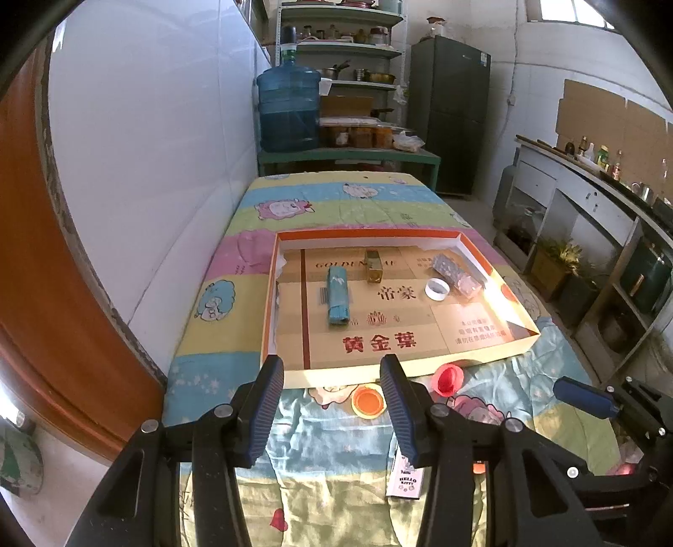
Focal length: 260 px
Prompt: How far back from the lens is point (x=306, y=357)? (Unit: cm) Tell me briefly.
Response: The range from the camera to point (x=306, y=357) is 24.4 cm.

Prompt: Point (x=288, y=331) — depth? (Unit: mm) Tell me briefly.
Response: The range from the camera to point (x=288, y=331) is 264 mm.

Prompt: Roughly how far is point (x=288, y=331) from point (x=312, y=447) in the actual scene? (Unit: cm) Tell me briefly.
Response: Going straight from point (x=288, y=331) to point (x=312, y=447) covers 12.3 cm.

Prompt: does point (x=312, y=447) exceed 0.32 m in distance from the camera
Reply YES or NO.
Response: NO.

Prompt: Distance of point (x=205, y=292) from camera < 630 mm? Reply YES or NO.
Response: YES.

